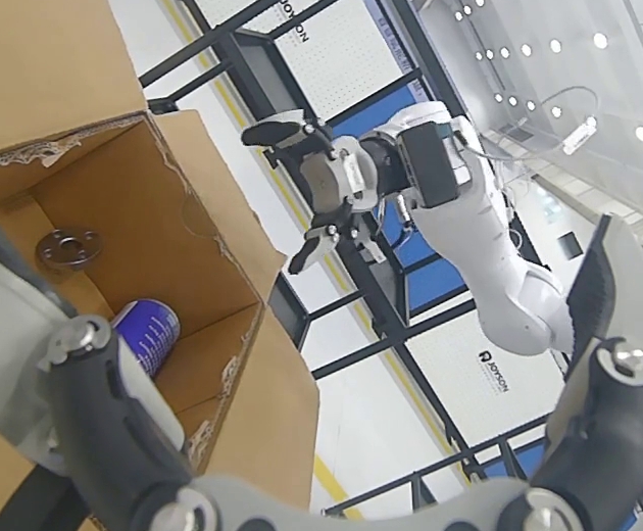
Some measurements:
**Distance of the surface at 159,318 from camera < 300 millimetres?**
No.

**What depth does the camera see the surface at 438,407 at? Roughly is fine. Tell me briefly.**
3312 millimetres or so.

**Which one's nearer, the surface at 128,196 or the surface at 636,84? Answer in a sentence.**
The closer one is the surface at 128,196.

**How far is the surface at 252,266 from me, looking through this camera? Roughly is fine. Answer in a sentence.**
It's 550 millimetres away.

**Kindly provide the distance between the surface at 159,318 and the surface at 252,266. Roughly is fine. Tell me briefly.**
roughly 108 millimetres

